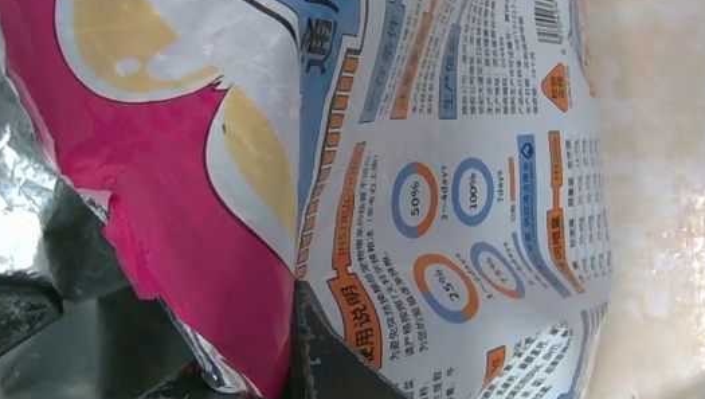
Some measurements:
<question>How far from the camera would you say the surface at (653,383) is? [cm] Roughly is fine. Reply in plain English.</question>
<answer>The z-distance from the camera to the surface at (653,383) is 36 centimetres.</answer>
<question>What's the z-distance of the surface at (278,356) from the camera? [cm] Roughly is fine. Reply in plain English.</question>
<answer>The distance from the camera to the surface at (278,356) is 10 centimetres.</answer>
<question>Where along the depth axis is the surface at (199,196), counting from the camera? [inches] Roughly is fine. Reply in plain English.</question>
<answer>The estimated depth of the surface at (199,196) from the camera is 4 inches.</answer>
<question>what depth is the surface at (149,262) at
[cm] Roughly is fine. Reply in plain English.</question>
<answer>The depth of the surface at (149,262) is 9 centimetres.</answer>
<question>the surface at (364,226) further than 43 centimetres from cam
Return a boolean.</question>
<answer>false</answer>
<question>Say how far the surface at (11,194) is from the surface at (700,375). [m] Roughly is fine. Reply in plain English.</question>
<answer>The direct distance between the surface at (11,194) and the surface at (700,375) works out to 0.37 metres.</answer>
